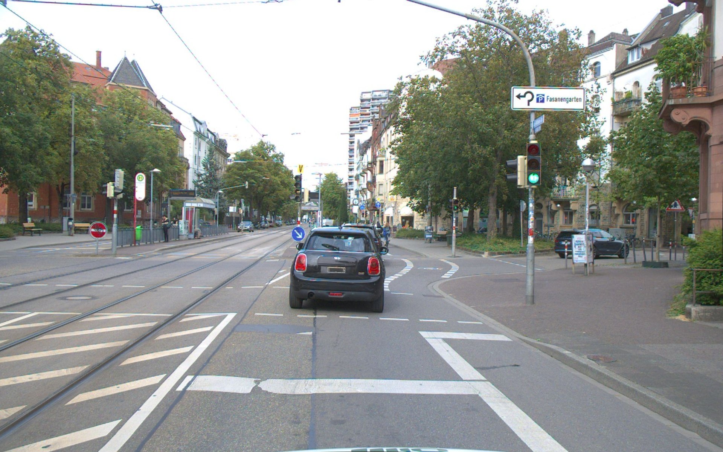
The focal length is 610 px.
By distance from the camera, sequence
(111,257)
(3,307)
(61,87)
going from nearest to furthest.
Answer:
(3,307) → (111,257) → (61,87)

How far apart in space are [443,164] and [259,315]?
25949 millimetres

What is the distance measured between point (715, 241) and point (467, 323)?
448 centimetres

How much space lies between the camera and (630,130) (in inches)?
919

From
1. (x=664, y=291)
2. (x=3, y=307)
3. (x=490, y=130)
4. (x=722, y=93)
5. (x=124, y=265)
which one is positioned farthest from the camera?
(x=490, y=130)

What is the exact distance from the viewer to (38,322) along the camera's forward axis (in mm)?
8841

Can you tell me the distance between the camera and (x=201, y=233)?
45.6 metres

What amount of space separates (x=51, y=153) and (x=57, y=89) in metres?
6.70

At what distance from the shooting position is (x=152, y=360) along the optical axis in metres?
6.67

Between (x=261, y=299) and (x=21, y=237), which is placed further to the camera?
(x=21, y=237)

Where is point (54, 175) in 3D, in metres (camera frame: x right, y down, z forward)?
(-24.55, -3.50, 47.74)

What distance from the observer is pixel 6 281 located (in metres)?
14.1

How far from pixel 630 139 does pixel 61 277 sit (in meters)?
20.0

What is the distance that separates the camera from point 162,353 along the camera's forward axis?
22.6 ft

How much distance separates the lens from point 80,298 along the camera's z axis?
38.1ft

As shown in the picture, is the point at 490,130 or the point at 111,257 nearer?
the point at 111,257

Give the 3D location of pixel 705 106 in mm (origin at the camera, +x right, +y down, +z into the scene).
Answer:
(8850, -2900, 15934)

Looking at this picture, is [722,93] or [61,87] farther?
[61,87]

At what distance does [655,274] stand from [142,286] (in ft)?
48.1

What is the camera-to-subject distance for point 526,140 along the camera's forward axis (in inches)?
1279

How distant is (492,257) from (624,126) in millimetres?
8377

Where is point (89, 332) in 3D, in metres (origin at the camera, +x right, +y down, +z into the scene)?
(-3.81, 1.44, 8.33)

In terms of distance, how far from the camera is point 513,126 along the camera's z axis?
33527mm
